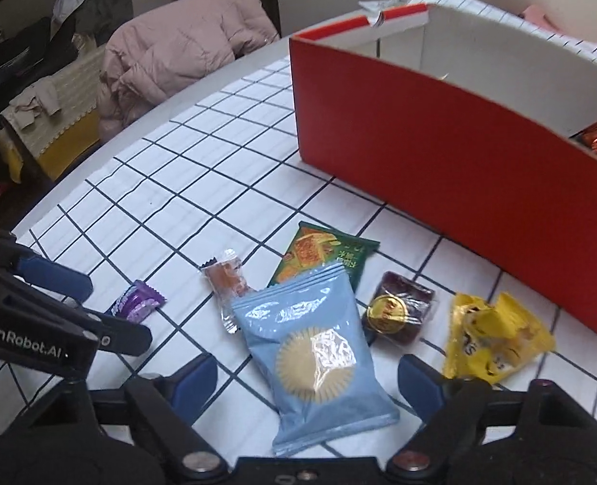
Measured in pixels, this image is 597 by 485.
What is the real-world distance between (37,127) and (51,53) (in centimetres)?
47.7

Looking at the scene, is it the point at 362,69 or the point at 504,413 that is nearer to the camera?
the point at 504,413

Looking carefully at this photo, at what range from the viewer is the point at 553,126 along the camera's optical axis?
0.923 feet

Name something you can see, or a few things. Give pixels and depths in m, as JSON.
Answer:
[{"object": "light blue packet", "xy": [316, 371], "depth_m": 0.148}, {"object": "red box", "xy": [474, 180], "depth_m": 0.178}]

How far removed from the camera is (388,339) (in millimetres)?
168

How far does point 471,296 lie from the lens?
0.596 ft

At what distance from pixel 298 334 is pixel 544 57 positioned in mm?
335

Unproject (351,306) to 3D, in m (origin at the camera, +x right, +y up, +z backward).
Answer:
(0.026, -0.031, -0.169)

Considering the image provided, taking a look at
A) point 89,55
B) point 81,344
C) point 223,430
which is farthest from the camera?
point 89,55

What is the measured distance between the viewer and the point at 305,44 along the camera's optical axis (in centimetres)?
20.0

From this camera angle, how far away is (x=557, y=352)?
163mm

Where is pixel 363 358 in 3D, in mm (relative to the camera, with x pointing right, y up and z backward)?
(30, -52, -154)

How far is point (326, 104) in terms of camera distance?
225 mm

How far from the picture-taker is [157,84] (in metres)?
0.836

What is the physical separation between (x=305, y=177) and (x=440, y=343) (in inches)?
6.30

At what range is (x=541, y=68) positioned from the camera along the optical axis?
0.257 m

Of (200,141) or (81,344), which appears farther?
(200,141)
